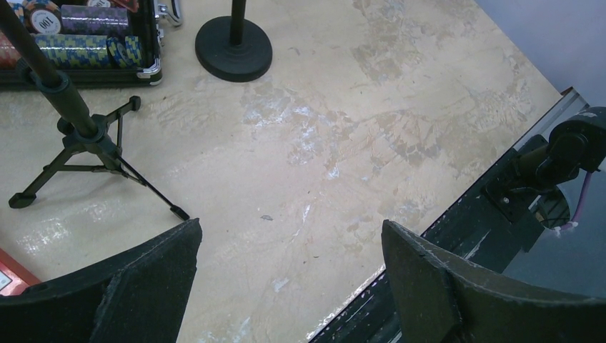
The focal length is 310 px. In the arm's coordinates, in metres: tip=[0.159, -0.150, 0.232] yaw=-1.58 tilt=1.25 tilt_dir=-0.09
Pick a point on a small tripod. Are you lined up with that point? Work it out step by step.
Small tripod: pixel (83, 128)
Going straight down, the gripper lands at: (247, 270)
Offset right in the image: about -0.150 m
Offset up in the image: about 0.093 m
Image right, in the arm's axes = (cos(yaw), sin(yaw)) = (cos(-1.58), sin(-1.58)) = (-0.009, -1.000)
Image up, in the arm's axes = (-sin(yaw), cos(yaw)) = (1.000, -0.009)
Move = offset right * image right + offset up * image up = -0.150 * (-0.009, -1.000) + 0.093 * (1.000, -0.009) = (0.094, 0.149) m
Target = tip + move = (0.159, -0.150) + (0.094, 0.149) = (0.253, -0.001) m
Length of the move = sqrt(0.094^2 + 0.149^2) = 0.176 m
Lined up (within 0.02 m)? 0.176 >= 0.02, so no
